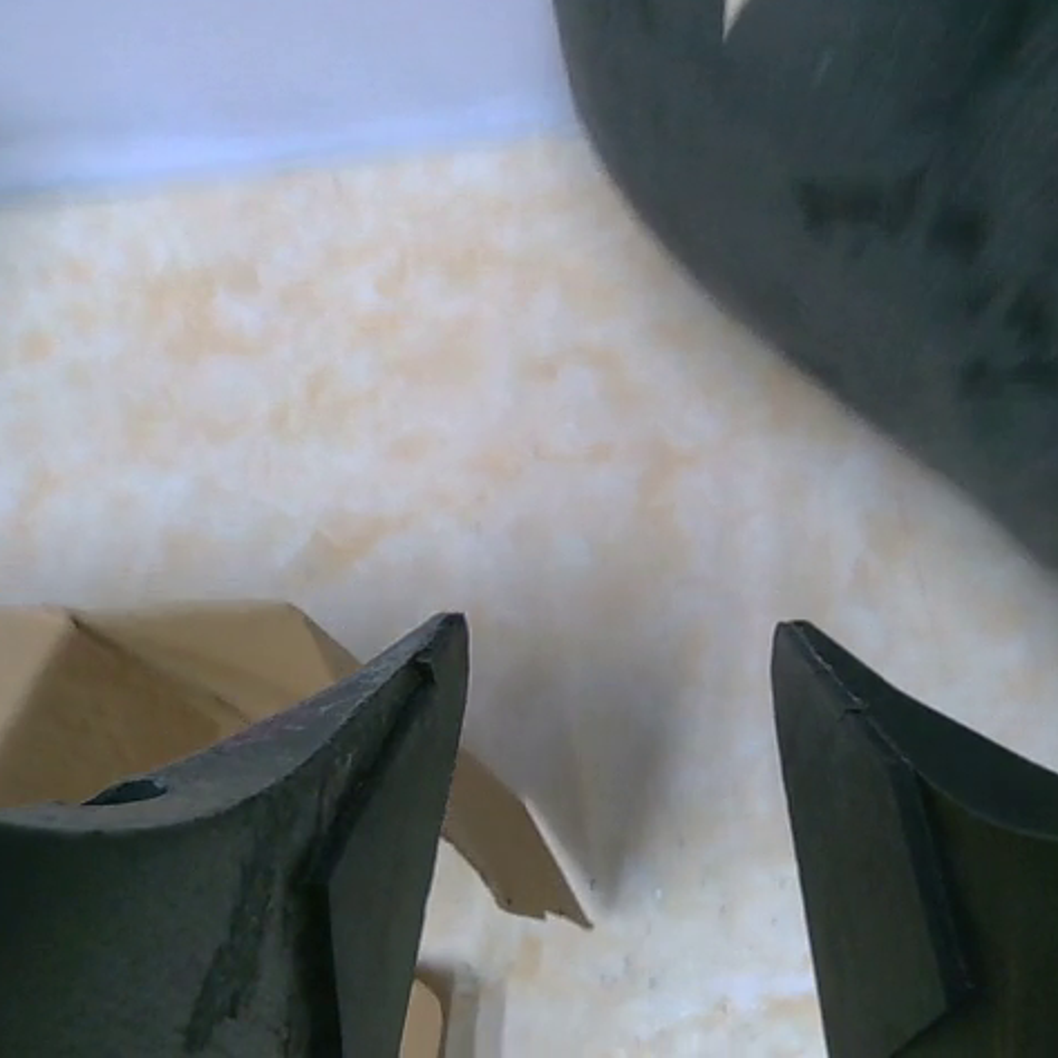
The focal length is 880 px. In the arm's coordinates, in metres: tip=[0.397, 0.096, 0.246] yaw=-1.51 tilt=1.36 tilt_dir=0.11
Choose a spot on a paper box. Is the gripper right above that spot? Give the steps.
Paper box: pixel (43, 701)
Spot straight below the gripper: (741, 838)
Gap right in the picture ≈ -0.152 m
Gap up in the picture ≈ 0.009 m
Picture right, in the arm's axes = (cos(yaw), sin(yaw)) = (cos(-1.51), sin(-1.51)) = (0.061, -0.998)
Picture up, in the arm's axes = (-sin(yaw), cos(yaw)) = (0.998, 0.061)
Move = gap right × picture right + gap up × picture up = -0.152 × (0.061, -0.998) + 0.009 × (0.998, 0.061) = (0.000, 0.152) m
New position = tip + move = (0.397, 0.096) + (0.000, 0.152) = (0.397, 0.248) m
Distance to move = √(0.000² + 0.152²) = 0.152 m
Lined up (within 0.02 m)? 0.152 ≥ 0.02, so no
